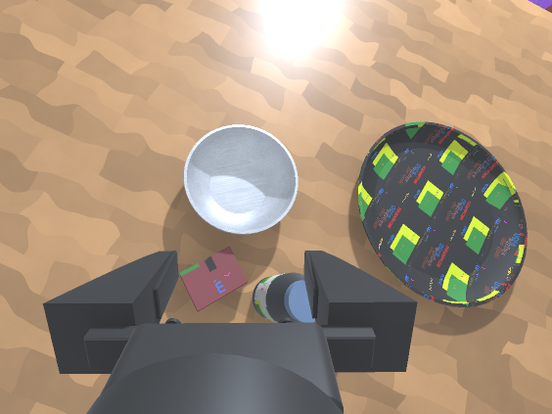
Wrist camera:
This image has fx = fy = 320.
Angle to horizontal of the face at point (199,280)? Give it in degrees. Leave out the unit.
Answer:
0
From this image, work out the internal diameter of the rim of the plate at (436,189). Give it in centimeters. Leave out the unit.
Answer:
23.0
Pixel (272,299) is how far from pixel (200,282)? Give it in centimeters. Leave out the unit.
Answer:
8.7
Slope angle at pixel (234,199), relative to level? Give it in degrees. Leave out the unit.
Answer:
0
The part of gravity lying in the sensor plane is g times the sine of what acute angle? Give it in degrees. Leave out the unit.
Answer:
19
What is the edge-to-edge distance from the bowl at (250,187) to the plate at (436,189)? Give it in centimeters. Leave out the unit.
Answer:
8.2
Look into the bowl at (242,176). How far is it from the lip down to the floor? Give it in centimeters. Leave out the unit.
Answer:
3.4
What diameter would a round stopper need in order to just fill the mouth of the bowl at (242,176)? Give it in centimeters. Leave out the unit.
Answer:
11.8
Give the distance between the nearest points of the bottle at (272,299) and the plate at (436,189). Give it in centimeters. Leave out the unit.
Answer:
10.4
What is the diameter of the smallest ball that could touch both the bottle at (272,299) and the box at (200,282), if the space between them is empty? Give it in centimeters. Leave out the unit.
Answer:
1.2
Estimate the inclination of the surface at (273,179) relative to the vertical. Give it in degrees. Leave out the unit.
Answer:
57
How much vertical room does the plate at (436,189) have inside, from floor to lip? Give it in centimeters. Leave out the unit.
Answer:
1.8
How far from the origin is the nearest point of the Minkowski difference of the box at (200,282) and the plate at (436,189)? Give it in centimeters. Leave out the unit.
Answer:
14.9
